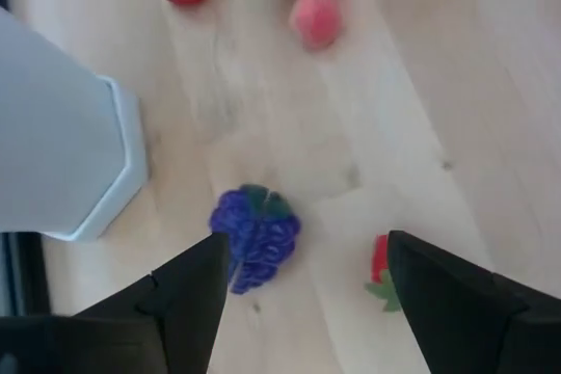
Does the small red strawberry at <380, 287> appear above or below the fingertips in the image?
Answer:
Below.
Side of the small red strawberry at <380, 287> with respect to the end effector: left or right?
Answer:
Right.
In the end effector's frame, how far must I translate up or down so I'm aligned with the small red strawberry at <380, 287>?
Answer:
Down by 4.5 centimetres.
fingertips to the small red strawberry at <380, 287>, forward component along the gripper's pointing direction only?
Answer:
4.1 centimetres.
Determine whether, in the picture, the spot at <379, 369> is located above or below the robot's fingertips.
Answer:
Below.
